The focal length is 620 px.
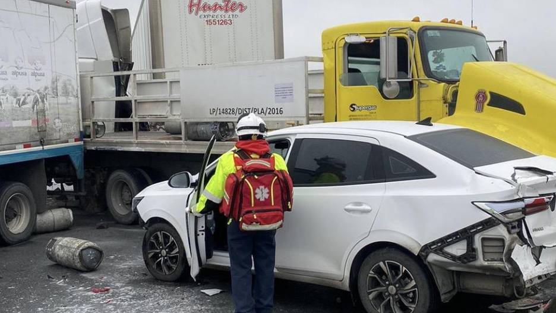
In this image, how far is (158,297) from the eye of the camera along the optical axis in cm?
592

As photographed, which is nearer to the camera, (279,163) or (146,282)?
(279,163)

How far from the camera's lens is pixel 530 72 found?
6.82 meters

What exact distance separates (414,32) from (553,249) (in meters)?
3.77

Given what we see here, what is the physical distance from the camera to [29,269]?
7280 millimetres

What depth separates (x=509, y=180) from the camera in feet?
14.1

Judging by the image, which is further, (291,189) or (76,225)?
(76,225)

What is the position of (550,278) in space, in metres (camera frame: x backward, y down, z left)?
(-4.36, 0.86, -1.92)

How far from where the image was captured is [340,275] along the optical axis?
501 centimetres

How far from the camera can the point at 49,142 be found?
9579 mm

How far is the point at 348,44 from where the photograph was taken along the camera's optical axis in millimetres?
7704

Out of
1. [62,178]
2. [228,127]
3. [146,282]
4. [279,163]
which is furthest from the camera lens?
[62,178]

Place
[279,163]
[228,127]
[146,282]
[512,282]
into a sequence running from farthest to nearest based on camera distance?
[228,127]
[146,282]
[279,163]
[512,282]

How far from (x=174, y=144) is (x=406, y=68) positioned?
3783 millimetres

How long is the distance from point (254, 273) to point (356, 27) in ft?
12.3

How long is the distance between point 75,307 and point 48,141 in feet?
14.7

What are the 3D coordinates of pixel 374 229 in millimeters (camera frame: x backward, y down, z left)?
(-4732, 562, -740)

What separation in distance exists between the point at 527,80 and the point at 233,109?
383cm

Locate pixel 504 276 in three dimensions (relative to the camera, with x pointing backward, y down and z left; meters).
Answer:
(-4.26, 0.83, -1.56)

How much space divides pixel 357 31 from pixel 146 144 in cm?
401

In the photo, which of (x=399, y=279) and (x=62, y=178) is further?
(x=62, y=178)

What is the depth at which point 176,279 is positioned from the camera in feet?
20.7

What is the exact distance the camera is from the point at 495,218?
4152 millimetres
